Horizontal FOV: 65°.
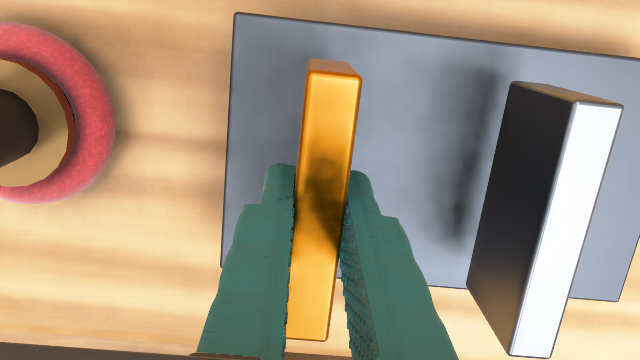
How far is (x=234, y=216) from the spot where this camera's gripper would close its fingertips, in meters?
0.063

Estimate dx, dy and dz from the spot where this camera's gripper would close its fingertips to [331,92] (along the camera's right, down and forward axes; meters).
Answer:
(0.005, -0.034, -0.050)

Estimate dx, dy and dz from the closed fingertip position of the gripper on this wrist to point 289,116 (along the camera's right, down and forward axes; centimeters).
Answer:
(-1.3, -3.6, 3.0)

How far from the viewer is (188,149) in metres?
0.283

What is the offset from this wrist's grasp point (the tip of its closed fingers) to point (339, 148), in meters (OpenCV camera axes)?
(0.008, -0.016, -0.044)

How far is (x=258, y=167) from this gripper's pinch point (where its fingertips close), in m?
0.049

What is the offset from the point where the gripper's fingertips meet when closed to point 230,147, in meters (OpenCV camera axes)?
(-0.042, -0.022, 0.034)

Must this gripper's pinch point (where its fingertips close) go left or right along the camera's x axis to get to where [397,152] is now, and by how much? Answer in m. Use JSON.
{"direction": "right", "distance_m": 0.040}

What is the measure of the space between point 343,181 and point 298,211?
0.061ft

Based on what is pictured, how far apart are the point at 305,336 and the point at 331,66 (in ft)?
0.326

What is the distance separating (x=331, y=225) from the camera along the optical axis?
17.3 cm

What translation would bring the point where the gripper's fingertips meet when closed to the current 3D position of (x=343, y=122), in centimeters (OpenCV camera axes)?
(0.9, -2.5, -4.7)

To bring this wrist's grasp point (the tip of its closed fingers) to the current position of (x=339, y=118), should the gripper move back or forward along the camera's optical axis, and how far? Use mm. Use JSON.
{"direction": "back", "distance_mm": 47}

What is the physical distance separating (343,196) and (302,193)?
0.046 ft

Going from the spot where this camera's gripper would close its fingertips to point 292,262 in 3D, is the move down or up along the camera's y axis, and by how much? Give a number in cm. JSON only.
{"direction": "down", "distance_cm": 2.3}

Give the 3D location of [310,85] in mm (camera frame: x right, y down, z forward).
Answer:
(-3, -30, 158)

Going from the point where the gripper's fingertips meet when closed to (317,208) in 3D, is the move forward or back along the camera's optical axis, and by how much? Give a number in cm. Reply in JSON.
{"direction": "back", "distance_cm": 3.8}

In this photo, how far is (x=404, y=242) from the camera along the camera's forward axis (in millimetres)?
145

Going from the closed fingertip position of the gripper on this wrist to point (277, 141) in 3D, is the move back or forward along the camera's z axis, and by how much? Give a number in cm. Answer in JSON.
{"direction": "forward", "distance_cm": 3.4}

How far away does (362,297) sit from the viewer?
12.2cm
